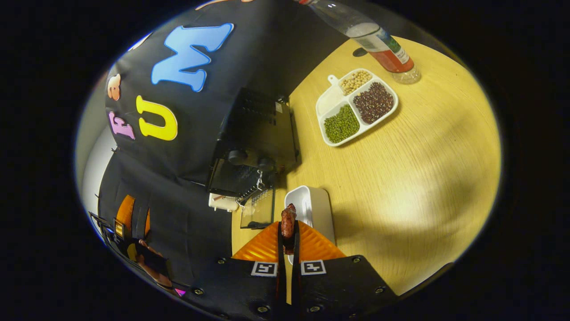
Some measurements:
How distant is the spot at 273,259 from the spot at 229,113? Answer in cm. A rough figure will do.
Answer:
About 29 centimeters
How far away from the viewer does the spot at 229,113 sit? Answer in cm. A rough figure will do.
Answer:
About 26 centimeters
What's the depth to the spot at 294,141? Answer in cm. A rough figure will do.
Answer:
About 36 centimeters
